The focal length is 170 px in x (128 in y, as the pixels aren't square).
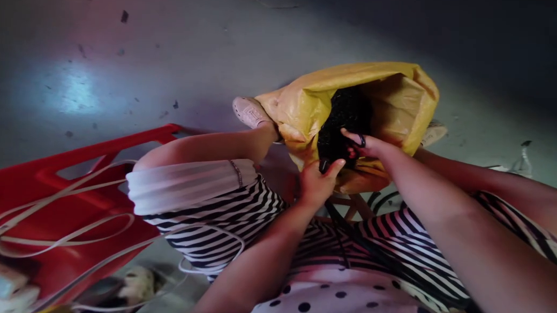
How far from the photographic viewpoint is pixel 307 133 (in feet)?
1.40

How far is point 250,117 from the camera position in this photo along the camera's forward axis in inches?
24.10

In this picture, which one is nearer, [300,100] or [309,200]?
[309,200]

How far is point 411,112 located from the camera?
14.07 inches

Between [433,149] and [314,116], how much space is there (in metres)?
0.64

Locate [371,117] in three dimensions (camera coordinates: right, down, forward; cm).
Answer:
(31.0, -17.0, 51.8)

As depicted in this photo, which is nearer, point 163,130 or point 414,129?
point 414,129

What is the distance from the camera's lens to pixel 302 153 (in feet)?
1.65

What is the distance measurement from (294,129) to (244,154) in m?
0.19

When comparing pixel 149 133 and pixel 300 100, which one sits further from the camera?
pixel 149 133

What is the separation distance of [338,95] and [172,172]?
539 mm

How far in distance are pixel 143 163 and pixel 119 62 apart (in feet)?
2.38

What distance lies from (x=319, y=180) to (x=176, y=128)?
2.075ft

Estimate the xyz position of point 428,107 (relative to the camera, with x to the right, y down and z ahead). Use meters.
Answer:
(0.325, -0.139, 0.315)

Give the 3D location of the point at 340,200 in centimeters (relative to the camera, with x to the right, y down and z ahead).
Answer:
(25.5, 23.3, 66.7)

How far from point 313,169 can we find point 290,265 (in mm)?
206

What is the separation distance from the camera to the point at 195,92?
0.66m

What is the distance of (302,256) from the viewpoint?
298 mm

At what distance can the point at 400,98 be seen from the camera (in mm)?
374

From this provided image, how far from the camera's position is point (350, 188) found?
53.8 cm

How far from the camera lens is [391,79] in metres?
0.41

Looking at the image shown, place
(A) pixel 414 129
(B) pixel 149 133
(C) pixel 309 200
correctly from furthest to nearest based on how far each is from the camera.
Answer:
(B) pixel 149 133 → (A) pixel 414 129 → (C) pixel 309 200

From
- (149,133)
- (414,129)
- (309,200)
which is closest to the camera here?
(309,200)
